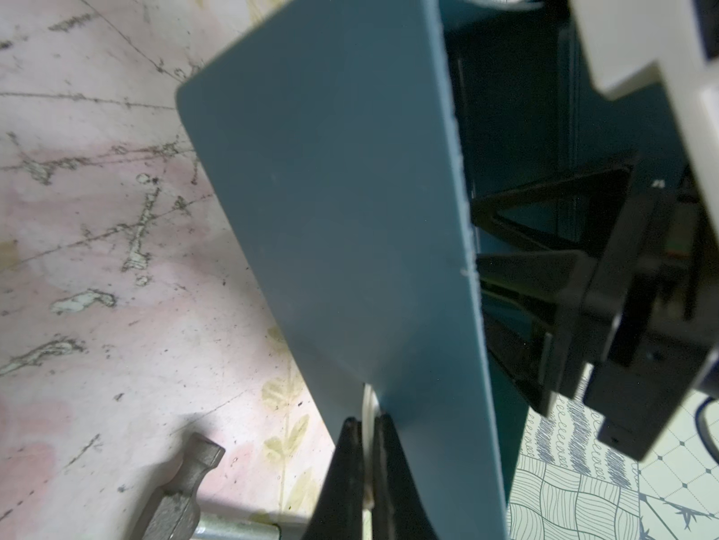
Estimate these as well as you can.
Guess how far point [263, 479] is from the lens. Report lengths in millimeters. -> 186 mm
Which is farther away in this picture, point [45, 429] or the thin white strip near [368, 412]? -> point [45, 429]
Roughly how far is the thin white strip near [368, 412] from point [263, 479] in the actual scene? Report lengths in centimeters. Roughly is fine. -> 14 cm
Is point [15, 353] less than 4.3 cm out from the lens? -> no
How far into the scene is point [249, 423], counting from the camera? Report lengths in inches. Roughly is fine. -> 7 in
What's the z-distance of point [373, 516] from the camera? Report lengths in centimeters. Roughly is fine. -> 7 cm
